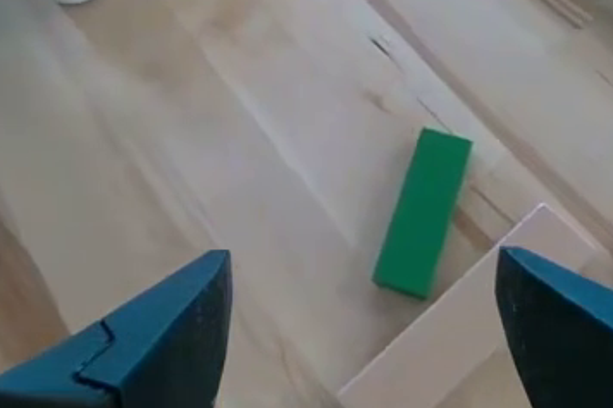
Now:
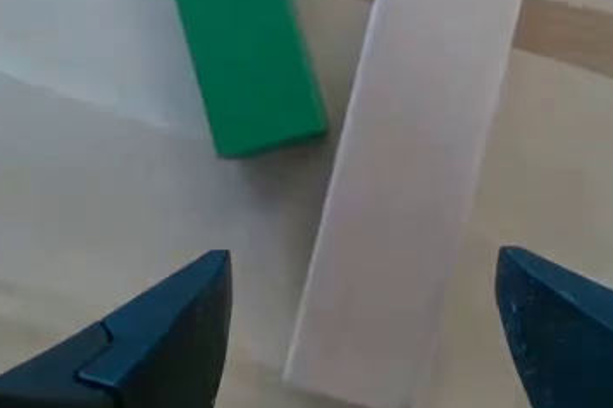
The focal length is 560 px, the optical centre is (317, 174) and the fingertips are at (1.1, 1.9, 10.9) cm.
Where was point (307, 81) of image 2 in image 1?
[432, 272]
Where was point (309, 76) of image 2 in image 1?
[434, 270]
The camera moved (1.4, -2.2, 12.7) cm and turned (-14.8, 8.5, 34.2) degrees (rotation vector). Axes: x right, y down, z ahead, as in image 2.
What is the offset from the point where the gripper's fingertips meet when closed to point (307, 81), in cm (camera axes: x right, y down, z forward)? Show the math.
Match in image 1: (432, 272)
Lens distortion: small
With the camera's turn undone = (432, 272) rotated by (14.8, -8.5, -34.2) degrees = (344, 78)
Shift in x = 344 - 307 = 37 px
Pixels from centre = 344 - 317 = 27 px
Depth = (focal length × move right - pixels from centre × move ahead) / shift = (560 × 1.4 - 27 × 12.7) / 37 = (784 - 342.9) / 37 = 441.1 / 37 = 11.9 cm
Right of the camera = (x - centre x) × depth / focal length = (307 - 317) × 11.9 / 560 = -0.2 cm
Down from the camera = (y - centre y) × depth / focal length = (81 - 174) × 11.9 / 560 = -2.0 cm
Offset = (right, down, depth) - fingertips = (-0.2, -2.0, 11.9) - (1.1, 1.9, 10.9) = (-1.3, -3.9, 1.0) cm
Would closing now pinch that exact spot? no
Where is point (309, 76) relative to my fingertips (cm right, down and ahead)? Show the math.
Match in image 1: (434, 270)
Lens distortion: small
With the camera's turn undone = (434, 270) rotated by (14.8, -8.5, -34.2) degrees = (345, 75)
Shift in x = 345 - 309 = 36 px
Pixels from centre = 345 - 317 = 28 px
Depth = (focal length × move right - pixels from centre × move ahead) / shift = (560 × 1.4 - 28 × 12.7) / 36 = (784 - 355.6) / 36 = 428.4 / 36 = 11.9 cm
Right of the camera = (x - centre x) × depth / focal length = (309 - 317) × 11.9 / 560 = -0.2 cm
Down from the camera = (y - centre y) × depth / focal length = (76 - 174) × 11.9 / 560 = -2.1 cm
Offset = (right, down, depth) - fingertips = (-0.2, -2.1, 11.9) - (1.1, 1.9, 10.9) = (-1.3, -4.0, 1.0) cm
Would closing now pinch that exact spot? no
